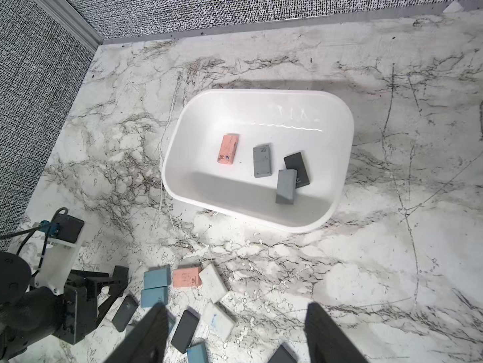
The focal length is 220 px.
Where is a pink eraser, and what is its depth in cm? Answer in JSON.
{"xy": [229, 144], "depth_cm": 37.0}
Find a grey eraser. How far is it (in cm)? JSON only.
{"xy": [286, 182], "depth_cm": 30.8}
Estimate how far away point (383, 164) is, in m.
0.285
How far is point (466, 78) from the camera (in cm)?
27.6
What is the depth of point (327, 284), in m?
0.273
